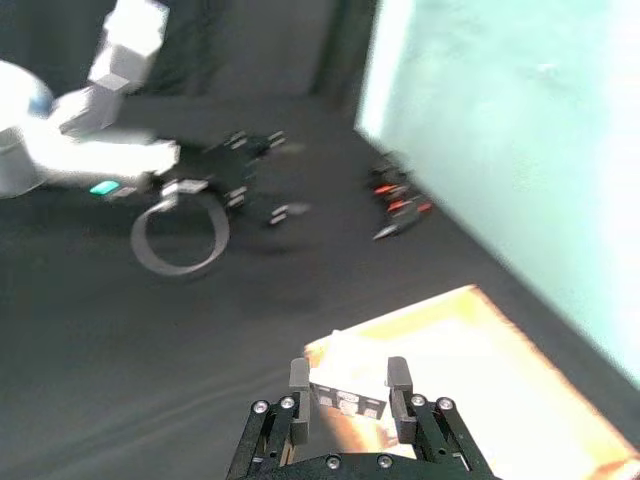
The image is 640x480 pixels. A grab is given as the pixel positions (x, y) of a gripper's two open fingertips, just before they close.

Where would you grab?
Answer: [[369, 196], [418, 225]]

